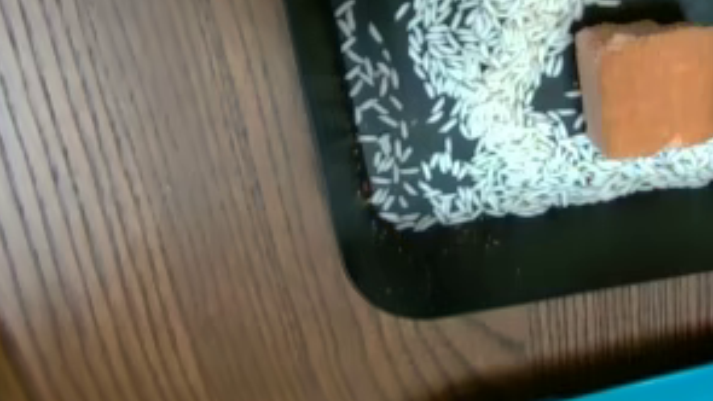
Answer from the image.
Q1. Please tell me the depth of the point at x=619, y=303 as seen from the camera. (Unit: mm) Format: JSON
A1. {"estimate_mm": 284}

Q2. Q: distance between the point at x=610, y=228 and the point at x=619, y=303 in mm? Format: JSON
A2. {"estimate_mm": 38}

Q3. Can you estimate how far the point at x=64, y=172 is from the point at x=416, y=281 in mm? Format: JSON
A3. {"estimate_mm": 121}

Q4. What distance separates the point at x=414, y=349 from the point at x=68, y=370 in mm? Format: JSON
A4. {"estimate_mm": 127}

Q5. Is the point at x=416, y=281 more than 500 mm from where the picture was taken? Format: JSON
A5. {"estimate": false}

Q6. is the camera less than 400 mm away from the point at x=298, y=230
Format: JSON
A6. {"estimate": true}

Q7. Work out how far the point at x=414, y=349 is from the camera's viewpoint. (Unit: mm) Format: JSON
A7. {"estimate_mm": 290}

